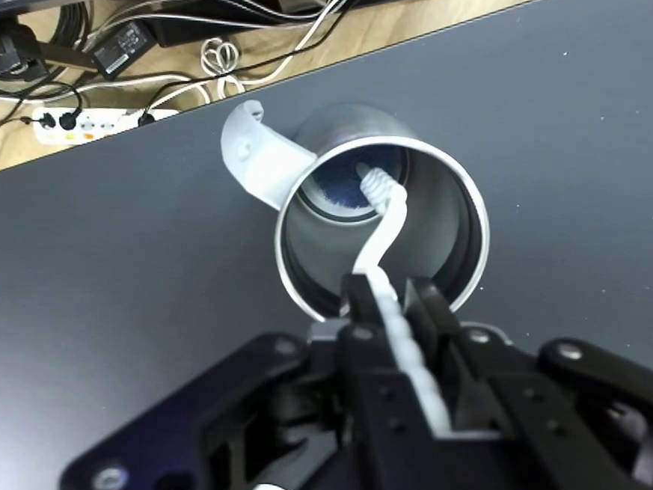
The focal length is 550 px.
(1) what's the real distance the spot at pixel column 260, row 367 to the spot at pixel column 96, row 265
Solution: 39.7 cm
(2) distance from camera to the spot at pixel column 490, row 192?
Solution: 45.0 cm
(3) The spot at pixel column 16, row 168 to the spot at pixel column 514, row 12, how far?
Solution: 40.8 cm
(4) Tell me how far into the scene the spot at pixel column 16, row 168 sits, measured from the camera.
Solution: 43.8 cm
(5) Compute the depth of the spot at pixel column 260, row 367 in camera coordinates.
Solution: 11.1 cm
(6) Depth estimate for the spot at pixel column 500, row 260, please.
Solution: 46.6 cm
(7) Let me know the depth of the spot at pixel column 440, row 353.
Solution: 13.8 cm
